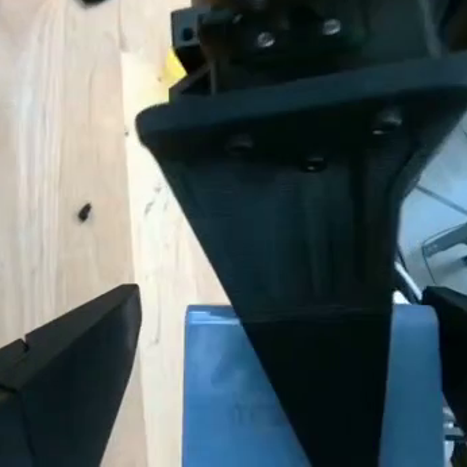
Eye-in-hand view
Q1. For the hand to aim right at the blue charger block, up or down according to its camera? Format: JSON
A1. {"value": "down"}

